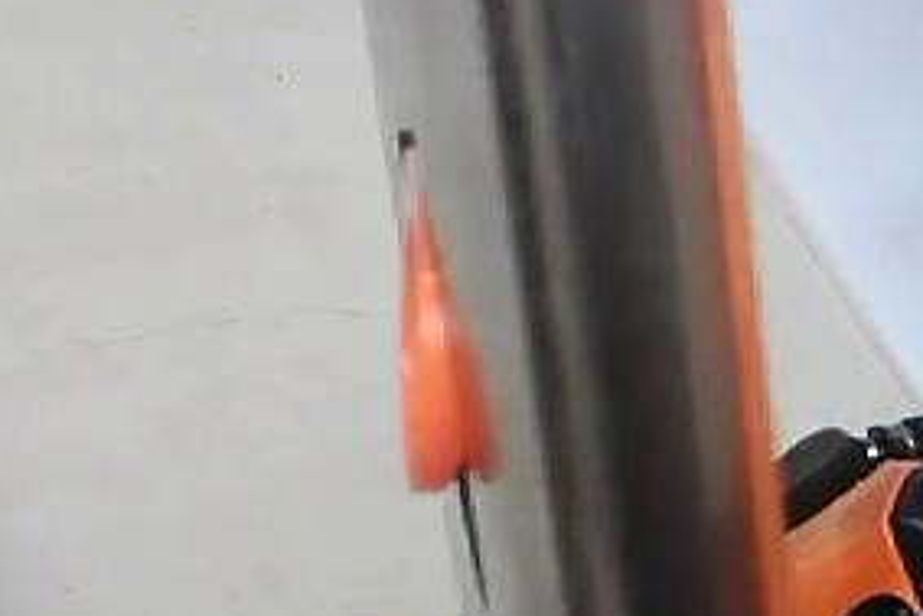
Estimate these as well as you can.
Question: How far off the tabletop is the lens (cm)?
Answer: 34.1 cm

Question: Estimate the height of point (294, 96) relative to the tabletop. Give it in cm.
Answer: 0.0 cm

